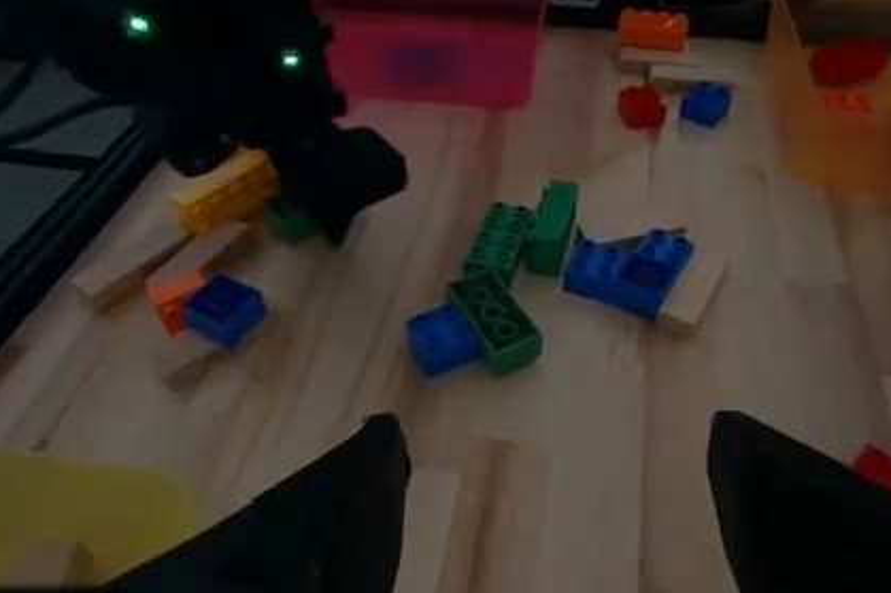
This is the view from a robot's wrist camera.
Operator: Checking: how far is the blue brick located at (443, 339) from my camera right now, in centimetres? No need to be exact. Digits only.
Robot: 40
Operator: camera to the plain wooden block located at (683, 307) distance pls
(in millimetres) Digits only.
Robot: 421
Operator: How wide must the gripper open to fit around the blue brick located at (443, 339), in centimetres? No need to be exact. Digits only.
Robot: 4
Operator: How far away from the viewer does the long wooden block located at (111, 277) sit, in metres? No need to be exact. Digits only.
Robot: 0.44
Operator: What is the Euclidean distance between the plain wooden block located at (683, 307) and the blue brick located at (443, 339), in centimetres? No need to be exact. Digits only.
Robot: 15
